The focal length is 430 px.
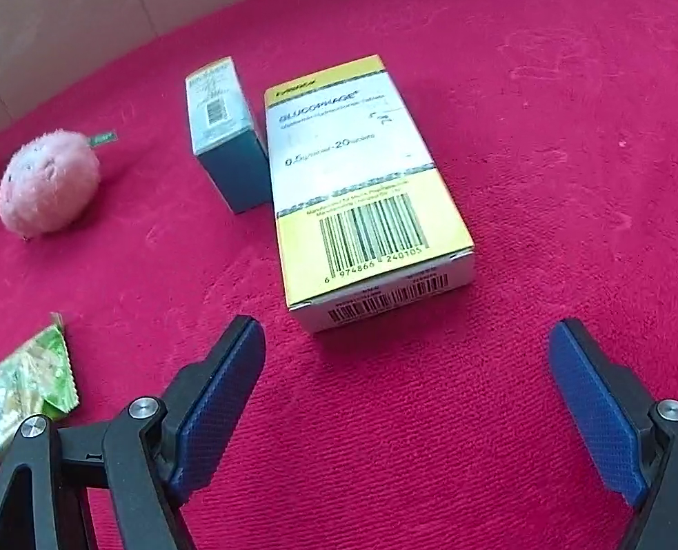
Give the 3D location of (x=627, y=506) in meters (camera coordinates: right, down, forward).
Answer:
(0.073, 0.067, 0.083)

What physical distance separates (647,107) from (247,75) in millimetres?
223

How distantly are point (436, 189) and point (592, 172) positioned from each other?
0.069 metres

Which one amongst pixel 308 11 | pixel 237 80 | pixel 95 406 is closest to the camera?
pixel 95 406

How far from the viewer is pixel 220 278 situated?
15.9cm

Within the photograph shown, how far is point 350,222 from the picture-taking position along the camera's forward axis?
129 millimetres

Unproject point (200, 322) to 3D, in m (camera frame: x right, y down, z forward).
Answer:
(-0.052, 0.019, 0.152)

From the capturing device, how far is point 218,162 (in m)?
0.151

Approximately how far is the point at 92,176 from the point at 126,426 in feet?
0.544

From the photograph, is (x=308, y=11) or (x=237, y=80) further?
(x=308, y=11)

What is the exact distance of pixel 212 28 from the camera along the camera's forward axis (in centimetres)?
29.7

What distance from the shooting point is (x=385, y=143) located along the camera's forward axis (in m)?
0.142

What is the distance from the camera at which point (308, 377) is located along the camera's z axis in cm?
13.1

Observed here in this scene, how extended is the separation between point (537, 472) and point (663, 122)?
15.8 centimetres

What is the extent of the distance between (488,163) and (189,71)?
0.221 metres

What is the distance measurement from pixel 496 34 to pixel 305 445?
22.5 cm

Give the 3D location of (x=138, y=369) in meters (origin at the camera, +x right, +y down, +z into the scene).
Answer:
(-0.077, 0.038, 0.148)

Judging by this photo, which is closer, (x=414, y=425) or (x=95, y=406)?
(x=414, y=425)

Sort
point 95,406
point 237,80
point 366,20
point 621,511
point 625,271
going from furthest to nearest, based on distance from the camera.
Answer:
point 366,20 → point 237,80 → point 95,406 → point 625,271 → point 621,511

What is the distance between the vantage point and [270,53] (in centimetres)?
24.3

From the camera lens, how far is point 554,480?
9.5cm

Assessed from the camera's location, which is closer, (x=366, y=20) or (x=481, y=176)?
(x=481, y=176)

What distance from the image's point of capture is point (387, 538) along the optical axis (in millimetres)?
100
